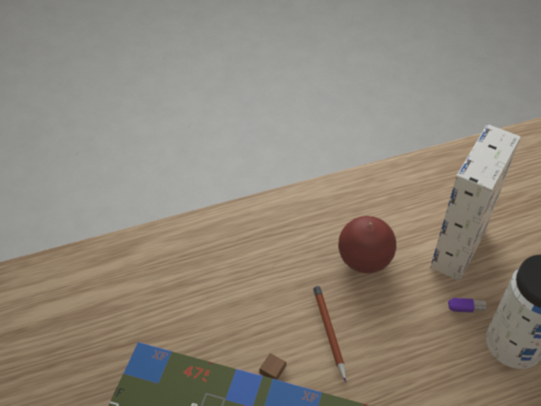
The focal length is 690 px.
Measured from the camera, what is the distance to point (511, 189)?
988mm

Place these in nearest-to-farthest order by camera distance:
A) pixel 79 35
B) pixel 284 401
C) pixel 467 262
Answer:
pixel 284 401 → pixel 467 262 → pixel 79 35

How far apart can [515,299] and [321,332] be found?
235mm

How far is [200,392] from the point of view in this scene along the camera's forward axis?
2.428 ft

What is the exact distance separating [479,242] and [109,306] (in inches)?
19.41

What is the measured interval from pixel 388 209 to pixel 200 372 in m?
0.368

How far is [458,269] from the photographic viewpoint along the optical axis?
87.5 cm

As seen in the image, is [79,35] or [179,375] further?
[79,35]

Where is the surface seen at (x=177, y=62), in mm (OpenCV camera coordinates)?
(-339, -511, 2505)

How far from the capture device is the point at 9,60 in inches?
99.42

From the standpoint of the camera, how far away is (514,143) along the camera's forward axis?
79.4 centimetres

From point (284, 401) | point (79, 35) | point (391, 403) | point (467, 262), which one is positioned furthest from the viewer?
point (79, 35)

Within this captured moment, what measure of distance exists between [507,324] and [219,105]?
1717 millimetres

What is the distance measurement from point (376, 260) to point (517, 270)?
0.174 m

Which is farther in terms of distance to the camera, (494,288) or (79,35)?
(79,35)

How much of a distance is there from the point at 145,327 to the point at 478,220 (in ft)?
1.382

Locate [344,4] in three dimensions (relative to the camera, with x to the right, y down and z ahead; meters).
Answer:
(0.291, -0.781, 2.716)

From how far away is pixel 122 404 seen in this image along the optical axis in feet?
2.404

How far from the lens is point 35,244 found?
1.992m

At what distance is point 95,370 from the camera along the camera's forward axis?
81.8 centimetres

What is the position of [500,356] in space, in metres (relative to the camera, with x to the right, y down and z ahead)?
(0.268, 0.179, 0.806)

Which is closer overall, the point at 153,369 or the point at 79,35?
the point at 153,369

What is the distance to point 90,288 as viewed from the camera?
89.2 centimetres
